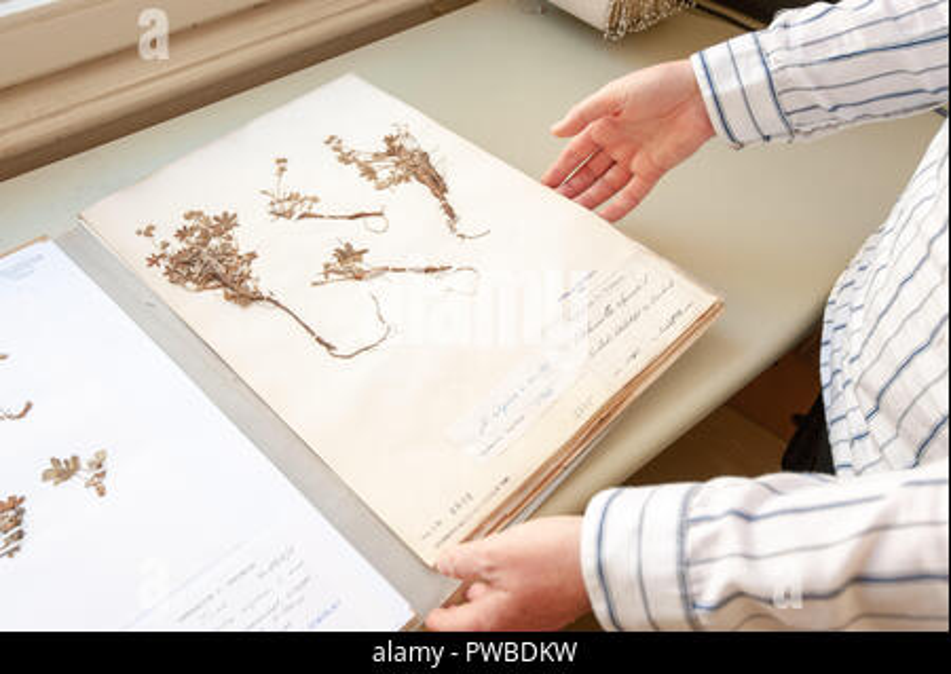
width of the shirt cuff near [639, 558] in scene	7 centimeters
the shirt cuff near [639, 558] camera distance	62 centimeters
